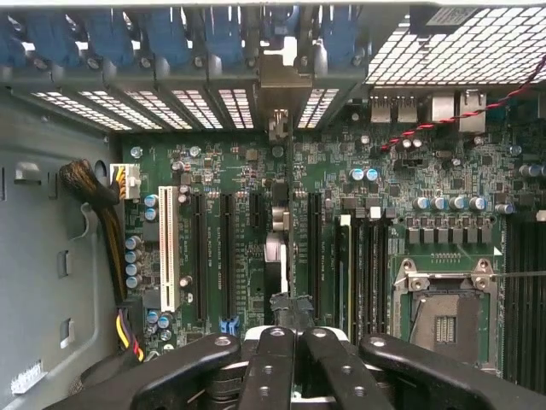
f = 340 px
> So how far away from us is point (519, 47) in this picture?
The camera is 152 mm from point (519, 47).
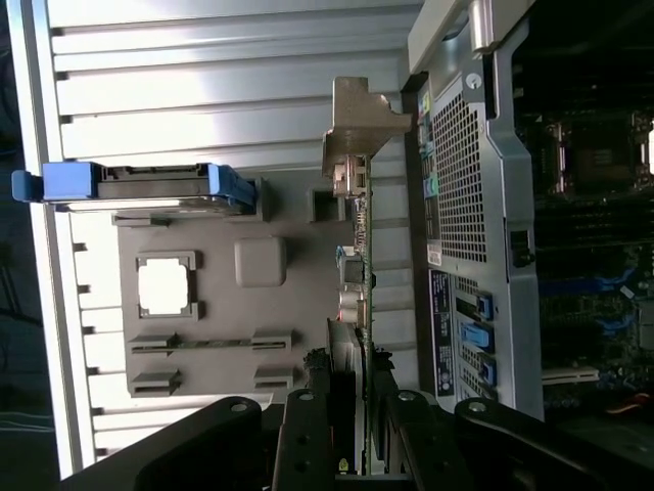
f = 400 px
> So how far away from us is point (251, 91) in this picture?
The camera is 377 mm from point (251, 91).
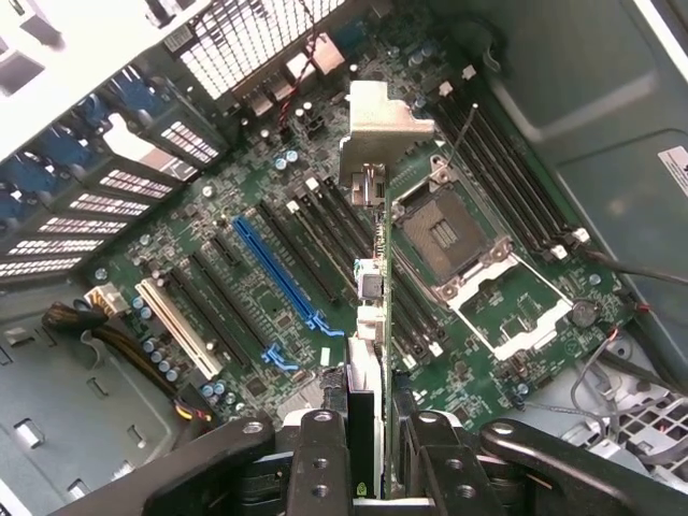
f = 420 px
> So how far away from us is point (507, 288) in this picture?
The camera is 323 mm from point (507, 288).
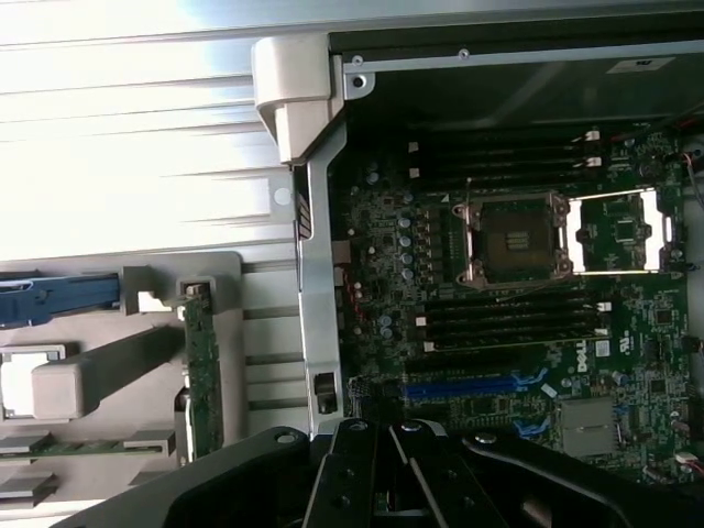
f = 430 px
> So how far away from us is point (366, 218) in this picture?
The camera is 350 mm from point (366, 218).
